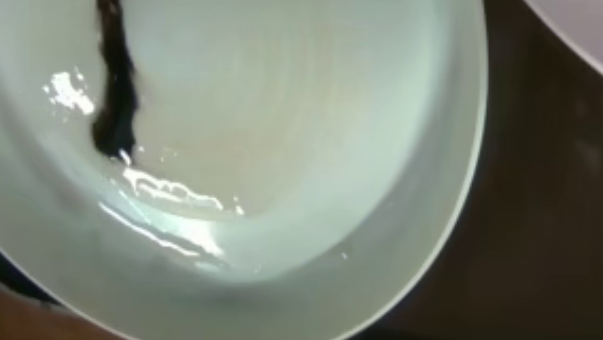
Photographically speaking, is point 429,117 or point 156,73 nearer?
point 429,117

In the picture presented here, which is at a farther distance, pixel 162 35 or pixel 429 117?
pixel 162 35

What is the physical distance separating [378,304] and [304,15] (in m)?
0.079

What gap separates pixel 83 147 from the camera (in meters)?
0.233

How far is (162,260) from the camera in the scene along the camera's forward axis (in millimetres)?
231

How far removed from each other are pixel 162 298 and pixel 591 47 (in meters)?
0.152

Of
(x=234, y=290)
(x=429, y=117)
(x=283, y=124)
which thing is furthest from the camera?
(x=234, y=290)

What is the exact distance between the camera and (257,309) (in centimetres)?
21.6

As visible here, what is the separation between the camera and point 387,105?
178mm

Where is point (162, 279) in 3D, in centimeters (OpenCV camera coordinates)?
(-4.4, 3.5, 23.0)

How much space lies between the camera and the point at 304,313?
0.670 ft

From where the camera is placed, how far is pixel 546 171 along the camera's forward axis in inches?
6.52

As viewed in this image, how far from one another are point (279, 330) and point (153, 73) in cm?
8.5

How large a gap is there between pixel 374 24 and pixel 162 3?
64 millimetres

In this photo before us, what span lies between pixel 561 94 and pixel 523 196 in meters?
0.029

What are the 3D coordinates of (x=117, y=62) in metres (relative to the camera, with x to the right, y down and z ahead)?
(-0.055, -0.033, 0.212)

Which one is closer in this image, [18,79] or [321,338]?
[321,338]

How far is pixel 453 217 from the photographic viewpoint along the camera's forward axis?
172mm

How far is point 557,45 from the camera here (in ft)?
0.502

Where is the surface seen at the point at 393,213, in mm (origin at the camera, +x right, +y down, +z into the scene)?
(26, 12, 188)

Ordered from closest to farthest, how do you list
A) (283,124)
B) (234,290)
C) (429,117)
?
(429,117)
(283,124)
(234,290)

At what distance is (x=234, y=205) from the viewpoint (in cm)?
21.4

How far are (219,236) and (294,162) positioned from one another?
1.60 inches
